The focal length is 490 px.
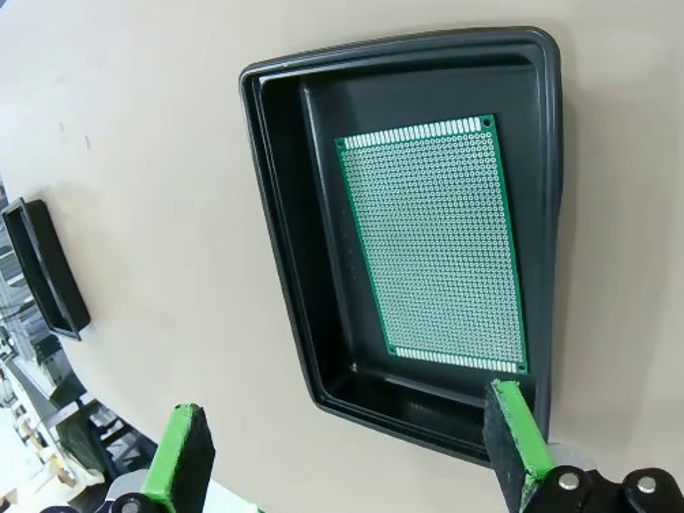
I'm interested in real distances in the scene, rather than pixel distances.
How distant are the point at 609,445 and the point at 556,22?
0.191m

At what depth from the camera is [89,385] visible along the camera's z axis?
715mm

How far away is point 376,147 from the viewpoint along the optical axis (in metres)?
0.216

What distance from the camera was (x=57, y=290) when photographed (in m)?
0.518

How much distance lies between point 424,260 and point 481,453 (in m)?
0.098

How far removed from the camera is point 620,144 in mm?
154

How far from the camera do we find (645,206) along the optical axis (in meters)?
0.156

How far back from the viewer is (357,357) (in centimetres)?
28.2

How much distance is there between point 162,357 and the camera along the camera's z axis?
18.12 inches

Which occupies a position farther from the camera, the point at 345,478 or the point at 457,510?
the point at 345,478

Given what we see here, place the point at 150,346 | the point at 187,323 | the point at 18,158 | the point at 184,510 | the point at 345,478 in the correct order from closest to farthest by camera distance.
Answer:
the point at 184,510 < the point at 345,478 < the point at 187,323 < the point at 150,346 < the point at 18,158

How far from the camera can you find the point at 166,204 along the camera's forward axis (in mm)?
343

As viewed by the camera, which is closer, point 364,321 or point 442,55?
point 442,55

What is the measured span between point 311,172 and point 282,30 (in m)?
0.072

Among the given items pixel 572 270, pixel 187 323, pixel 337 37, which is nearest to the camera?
pixel 572 270

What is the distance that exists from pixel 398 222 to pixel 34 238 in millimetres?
479

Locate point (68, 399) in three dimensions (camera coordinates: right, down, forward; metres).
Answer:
(-1.424, 0.721, 2.216)

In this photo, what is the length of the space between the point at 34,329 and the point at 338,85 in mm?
2321

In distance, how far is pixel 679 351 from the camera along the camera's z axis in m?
0.166

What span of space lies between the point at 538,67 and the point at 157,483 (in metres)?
0.156

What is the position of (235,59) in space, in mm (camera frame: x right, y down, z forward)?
(-58, -106, 247)

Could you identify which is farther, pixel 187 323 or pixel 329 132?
pixel 187 323

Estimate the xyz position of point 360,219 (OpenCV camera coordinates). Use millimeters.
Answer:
(9, -18, 239)
